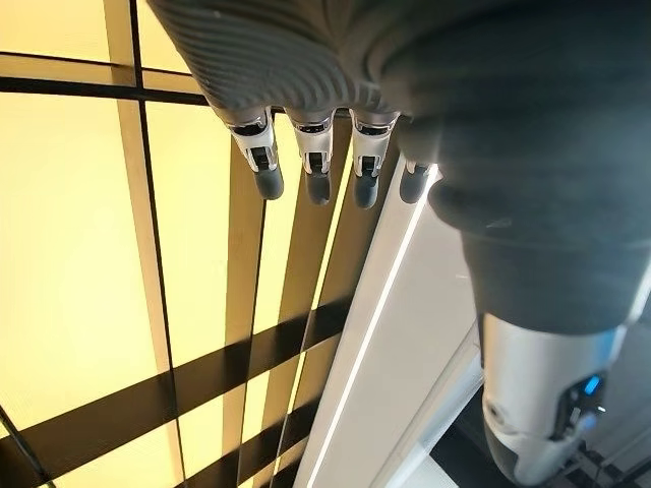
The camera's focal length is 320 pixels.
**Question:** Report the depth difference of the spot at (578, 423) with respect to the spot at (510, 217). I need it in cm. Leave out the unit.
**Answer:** 2.2

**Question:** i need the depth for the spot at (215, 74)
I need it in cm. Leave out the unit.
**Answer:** 8.3

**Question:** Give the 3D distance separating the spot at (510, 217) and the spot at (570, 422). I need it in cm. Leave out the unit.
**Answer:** 6.1

